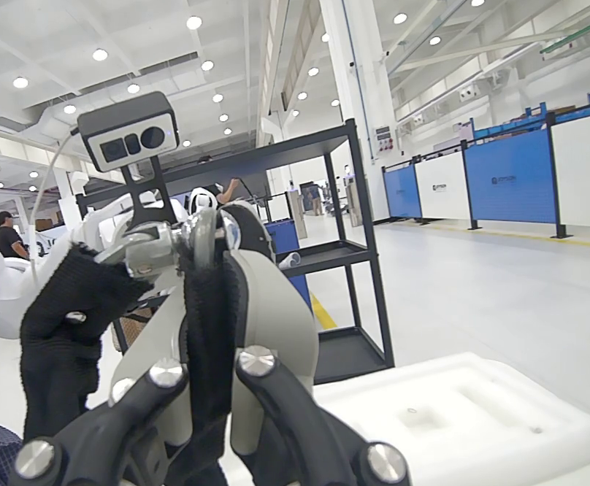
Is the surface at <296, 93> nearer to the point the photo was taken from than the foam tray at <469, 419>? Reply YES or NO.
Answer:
NO
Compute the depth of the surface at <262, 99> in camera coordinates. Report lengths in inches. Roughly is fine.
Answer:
Approximately 280 in.
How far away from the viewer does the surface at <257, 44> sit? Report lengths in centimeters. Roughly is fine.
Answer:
It's about 662 cm away.
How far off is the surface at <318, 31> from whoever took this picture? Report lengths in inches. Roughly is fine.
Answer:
The surface at <318, 31> sits about 229 in away.
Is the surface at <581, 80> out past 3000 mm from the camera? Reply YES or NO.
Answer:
YES
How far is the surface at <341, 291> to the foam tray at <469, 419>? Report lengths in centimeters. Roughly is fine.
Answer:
My estimate is 279 cm.
